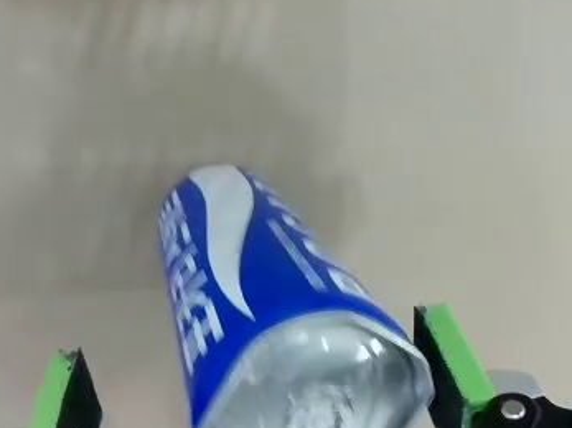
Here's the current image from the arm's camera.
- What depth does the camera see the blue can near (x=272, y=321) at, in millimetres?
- 118 millimetres.
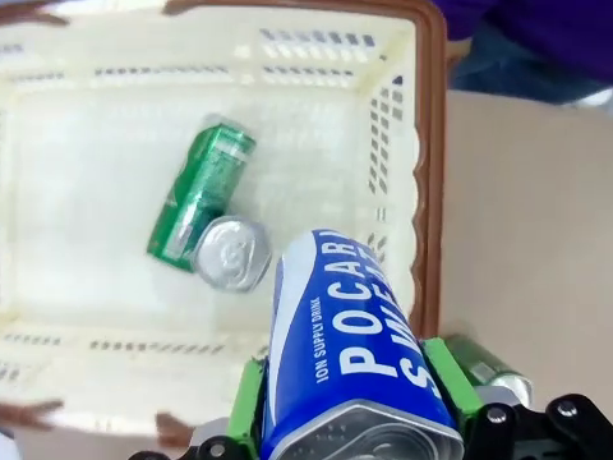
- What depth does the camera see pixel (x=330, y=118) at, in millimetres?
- 432 millimetres.
